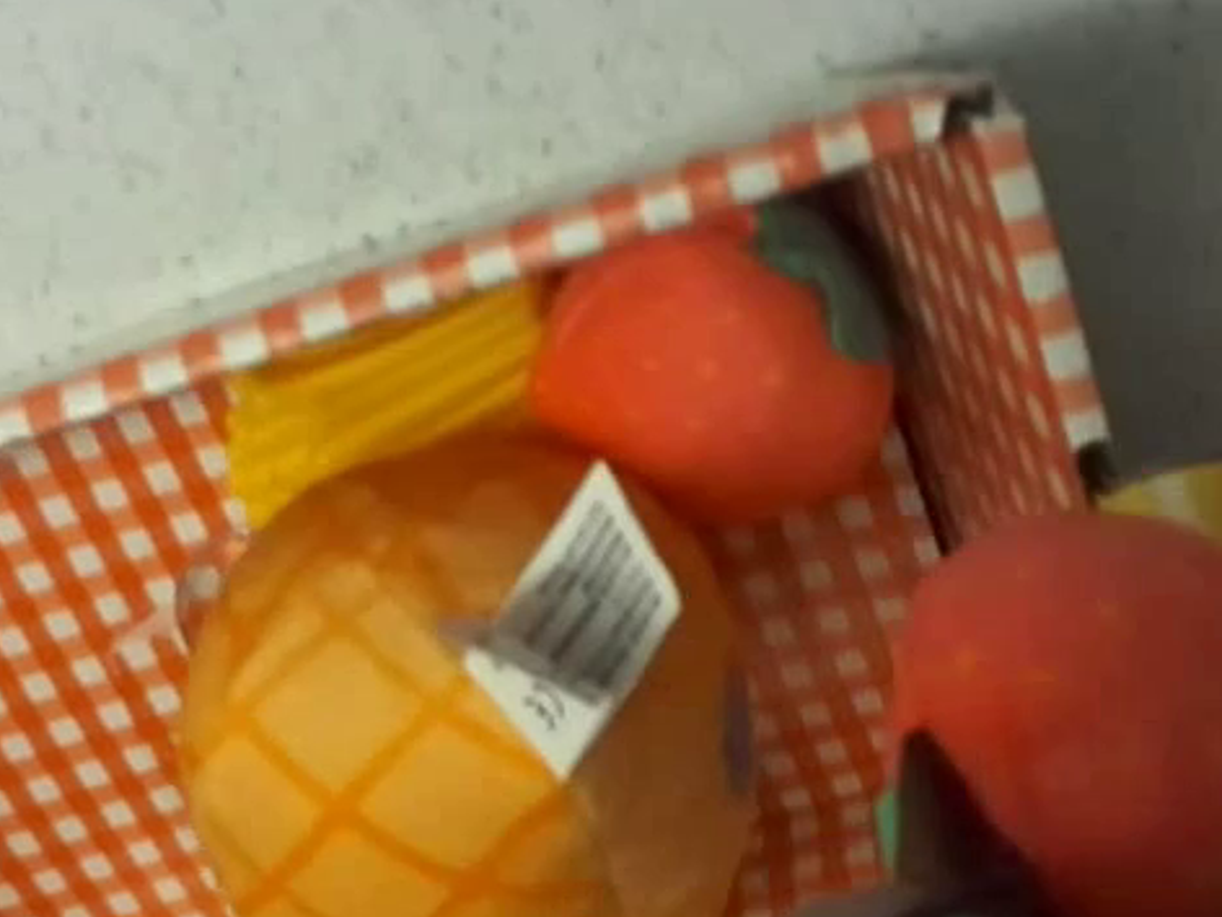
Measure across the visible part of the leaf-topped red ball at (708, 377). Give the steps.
Physical span: about 5.2 cm
Endpoints: (546, 425), (884, 327)
Span in pixels = sqrt((884 - 546)^2 + (425 - 327)^2) = 352 px
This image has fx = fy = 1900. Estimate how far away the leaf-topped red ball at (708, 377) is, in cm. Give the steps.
Distance = focal length * physical span / span in pixels = 1900 * 5.2 / 352 = 28.1 cm
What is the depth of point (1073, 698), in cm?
14.6
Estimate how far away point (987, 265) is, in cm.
23.0
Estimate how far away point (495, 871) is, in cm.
25.2
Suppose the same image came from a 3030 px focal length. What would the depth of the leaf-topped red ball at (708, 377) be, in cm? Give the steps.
Distance = focal length * physical span / span in pixels = 3030 * 5.2 / 352 = 44.8 cm
